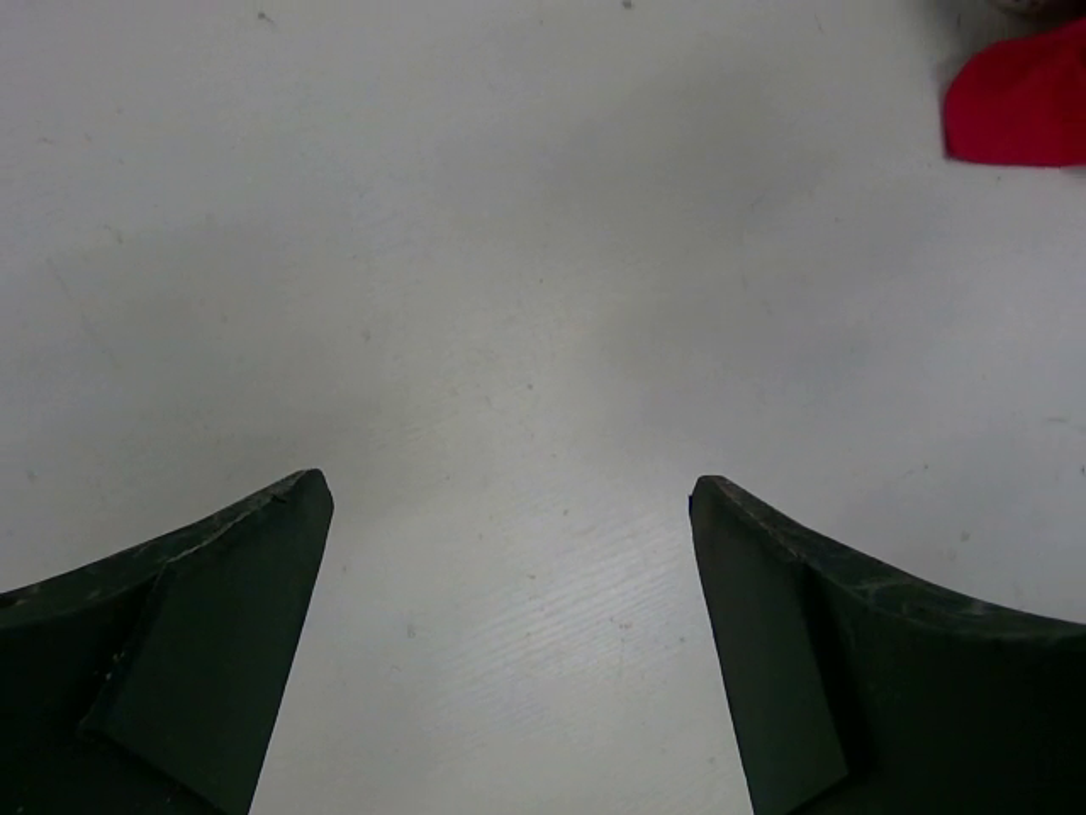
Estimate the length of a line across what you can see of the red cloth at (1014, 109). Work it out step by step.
Physical size ≈ 7.2 cm
Opposite edges: (1014, 41), (1014, 163)
Size in pixels = 163 - 41 = 122 px
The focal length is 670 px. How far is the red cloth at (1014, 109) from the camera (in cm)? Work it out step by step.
Distance = focal length * physical size / size in pixels = 670 * 7.2 / 122 = 39.5 cm
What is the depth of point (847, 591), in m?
0.081
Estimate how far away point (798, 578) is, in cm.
9.0
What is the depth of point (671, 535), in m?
0.362
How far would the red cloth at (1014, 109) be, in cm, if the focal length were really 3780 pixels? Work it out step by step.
Distance = focal length * physical size / size in pixels = 3780 * 7.2 / 122 = 223.1 cm
